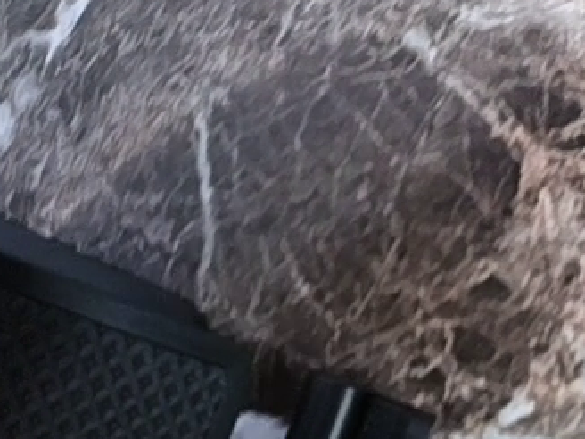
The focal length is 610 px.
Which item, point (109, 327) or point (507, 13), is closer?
point (109, 327)

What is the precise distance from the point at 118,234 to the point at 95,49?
0.05m

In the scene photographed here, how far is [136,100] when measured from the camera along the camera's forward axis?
0.425 feet

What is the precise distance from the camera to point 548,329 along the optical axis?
4.02 inches

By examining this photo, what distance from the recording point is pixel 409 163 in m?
0.11

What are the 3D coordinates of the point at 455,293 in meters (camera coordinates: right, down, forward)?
(0.029, 0.013, 0.107)

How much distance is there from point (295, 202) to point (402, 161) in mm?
22

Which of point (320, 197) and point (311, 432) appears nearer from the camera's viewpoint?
point (311, 432)

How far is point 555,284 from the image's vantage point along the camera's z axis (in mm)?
104

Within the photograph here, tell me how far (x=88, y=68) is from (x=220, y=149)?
4.1cm

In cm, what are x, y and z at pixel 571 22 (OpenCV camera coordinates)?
(5.7, -4.2, 11.5)

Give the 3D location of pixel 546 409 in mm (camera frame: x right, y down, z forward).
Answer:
(45, 33, 99)

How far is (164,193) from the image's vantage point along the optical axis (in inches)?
4.84

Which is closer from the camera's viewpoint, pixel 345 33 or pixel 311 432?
pixel 311 432

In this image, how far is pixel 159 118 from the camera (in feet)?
0.42

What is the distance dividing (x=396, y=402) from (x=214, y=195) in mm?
54

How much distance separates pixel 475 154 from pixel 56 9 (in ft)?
0.35

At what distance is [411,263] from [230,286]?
0.03 metres

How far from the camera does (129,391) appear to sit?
75 mm

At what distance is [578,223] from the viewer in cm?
10.5

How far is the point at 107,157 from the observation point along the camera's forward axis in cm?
12.8

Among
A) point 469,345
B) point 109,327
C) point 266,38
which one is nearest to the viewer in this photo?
point 109,327

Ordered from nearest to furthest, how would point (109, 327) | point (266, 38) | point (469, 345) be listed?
point (109, 327) < point (469, 345) < point (266, 38)
